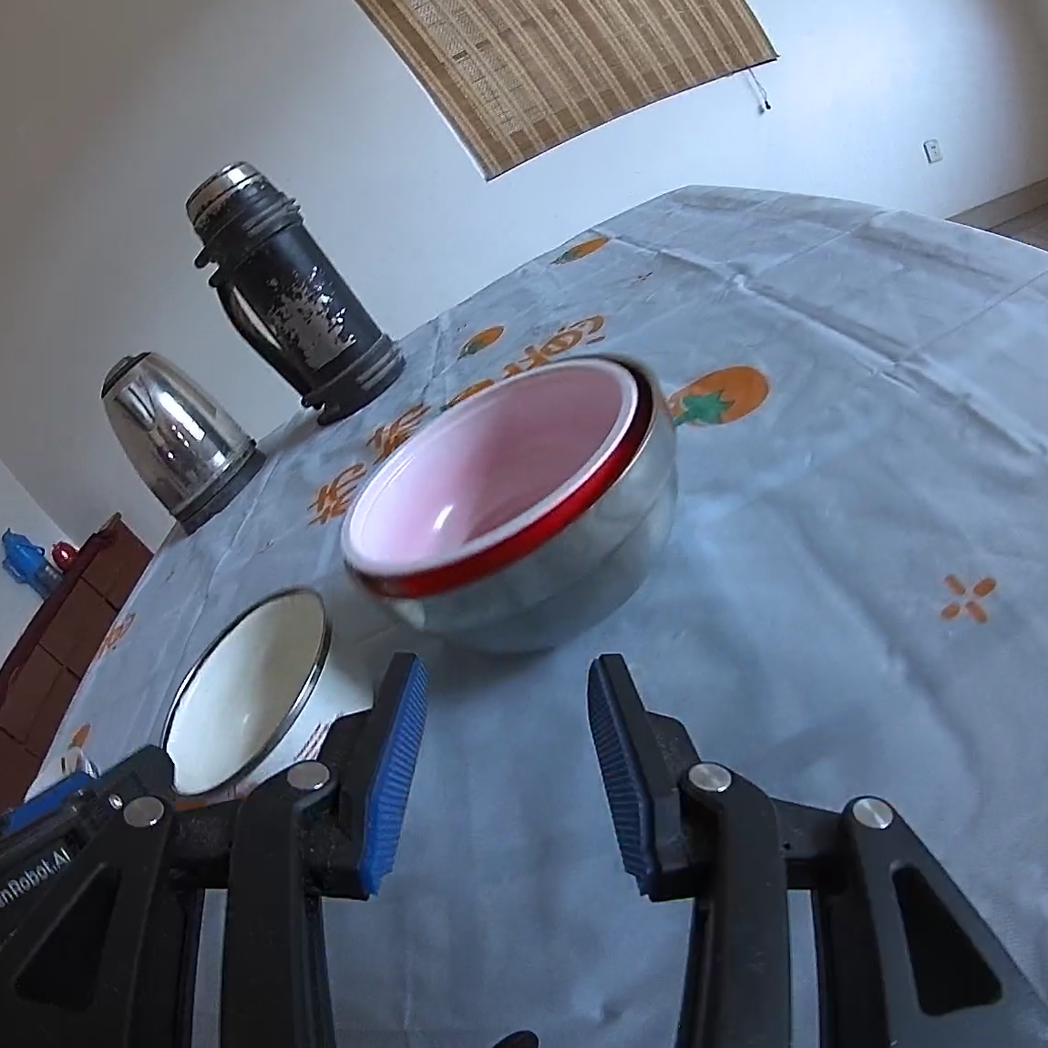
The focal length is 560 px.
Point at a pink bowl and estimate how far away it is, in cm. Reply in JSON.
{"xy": [474, 478], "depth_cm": 24.3}
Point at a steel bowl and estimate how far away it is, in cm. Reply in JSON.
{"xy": [565, 586], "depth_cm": 15.5}
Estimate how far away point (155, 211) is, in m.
1.502
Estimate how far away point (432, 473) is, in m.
0.238
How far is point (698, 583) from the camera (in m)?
0.185
